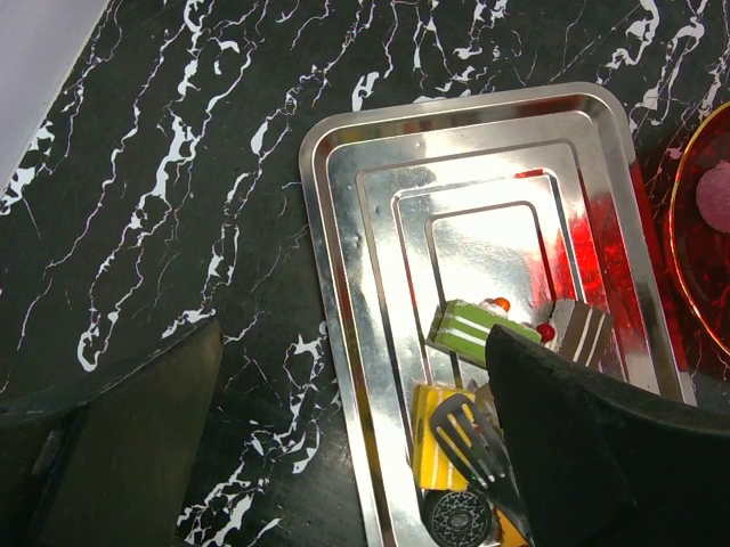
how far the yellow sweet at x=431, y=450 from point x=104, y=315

approx. 24.5 cm

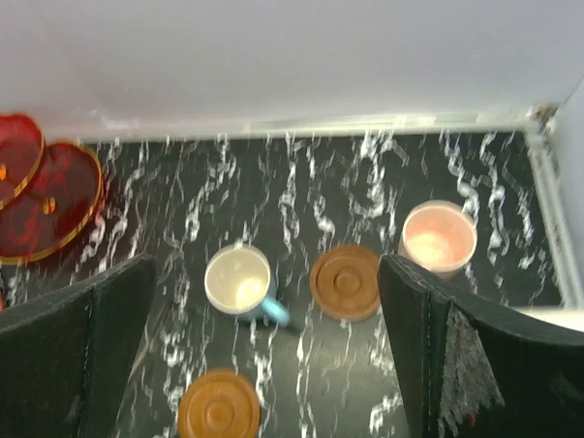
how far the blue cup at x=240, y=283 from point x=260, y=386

approx. 14.3 cm

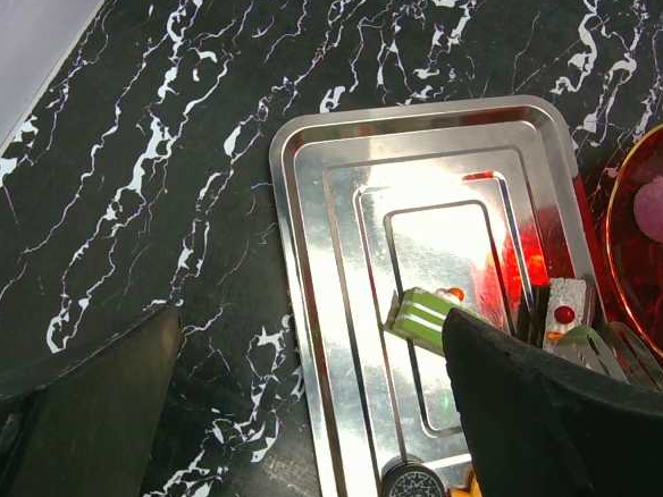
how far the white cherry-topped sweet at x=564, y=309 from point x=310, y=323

approx. 18.7 cm

